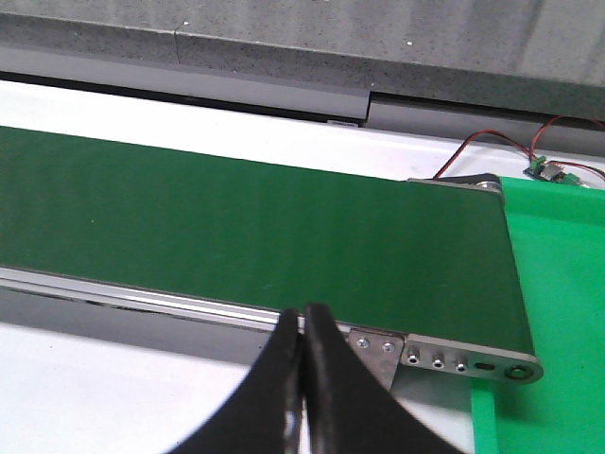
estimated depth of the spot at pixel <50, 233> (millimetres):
334
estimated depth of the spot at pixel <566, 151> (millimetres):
546
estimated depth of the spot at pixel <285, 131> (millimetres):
554
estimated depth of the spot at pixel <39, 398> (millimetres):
314
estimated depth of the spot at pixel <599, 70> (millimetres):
495
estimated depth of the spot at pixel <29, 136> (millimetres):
416
